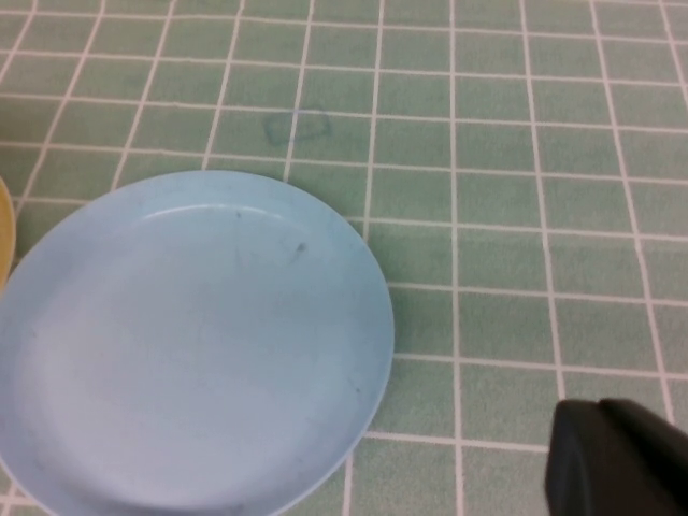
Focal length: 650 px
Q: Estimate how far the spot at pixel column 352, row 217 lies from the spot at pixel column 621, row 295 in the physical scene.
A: ~14.5 cm.
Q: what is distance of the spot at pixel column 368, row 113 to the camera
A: ~40.1 cm.
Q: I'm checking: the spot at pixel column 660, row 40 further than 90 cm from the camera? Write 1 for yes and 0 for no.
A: 0
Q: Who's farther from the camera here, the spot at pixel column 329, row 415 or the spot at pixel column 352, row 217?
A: The spot at pixel column 352, row 217.
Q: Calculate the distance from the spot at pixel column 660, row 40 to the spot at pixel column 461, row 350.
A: ~27.7 cm.
